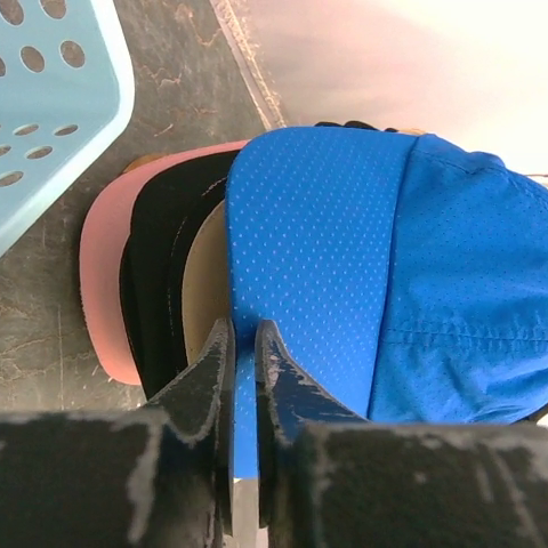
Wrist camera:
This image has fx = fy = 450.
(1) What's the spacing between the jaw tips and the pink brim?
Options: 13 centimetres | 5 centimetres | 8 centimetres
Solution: 13 centimetres
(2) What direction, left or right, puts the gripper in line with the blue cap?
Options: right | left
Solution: right
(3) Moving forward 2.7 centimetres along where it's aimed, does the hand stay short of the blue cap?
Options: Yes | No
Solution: Yes
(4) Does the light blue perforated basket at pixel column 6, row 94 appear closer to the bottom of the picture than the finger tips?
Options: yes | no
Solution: no
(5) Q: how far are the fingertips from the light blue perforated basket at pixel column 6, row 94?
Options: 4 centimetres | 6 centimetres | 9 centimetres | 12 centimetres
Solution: 12 centimetres
